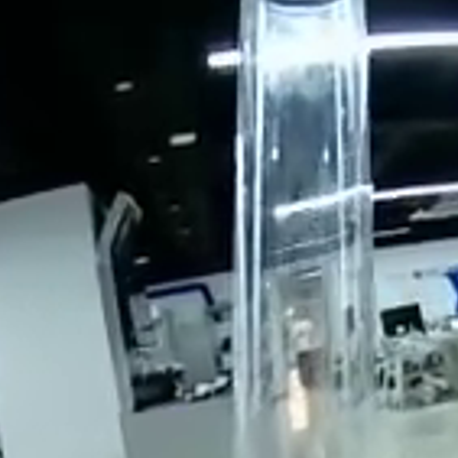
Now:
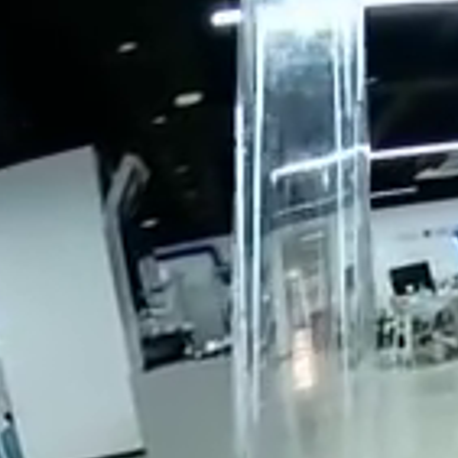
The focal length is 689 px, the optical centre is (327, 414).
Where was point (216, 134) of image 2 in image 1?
[211, 171]
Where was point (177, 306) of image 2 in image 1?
[167, 346]
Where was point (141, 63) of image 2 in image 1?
[136, 103]
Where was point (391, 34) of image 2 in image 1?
[387, 76]
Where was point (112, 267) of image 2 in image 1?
[103, 305]
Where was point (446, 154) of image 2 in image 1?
[439, 195]
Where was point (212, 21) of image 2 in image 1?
[209, 62]
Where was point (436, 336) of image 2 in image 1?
[427, 377]
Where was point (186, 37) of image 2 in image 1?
[183, 78]
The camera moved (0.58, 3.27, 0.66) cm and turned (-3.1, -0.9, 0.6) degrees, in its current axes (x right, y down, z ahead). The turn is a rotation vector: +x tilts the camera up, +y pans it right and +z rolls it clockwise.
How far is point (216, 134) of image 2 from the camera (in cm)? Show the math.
Match in image 1: (211, 171)
Lens distortion: too large to triangulate
Depth ~ 483.3 cm
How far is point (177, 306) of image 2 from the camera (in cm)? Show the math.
Match in image 1: (167, 346)
Lens distortion: small
With the camera's turn undone = (167, 346) rotated by (3.1, 0.9, -0.6) degrees = (176, 310)
Parallax in y = 310 - 306 = 4 px, too small to triangulate
Depth ~ 531.6 cm
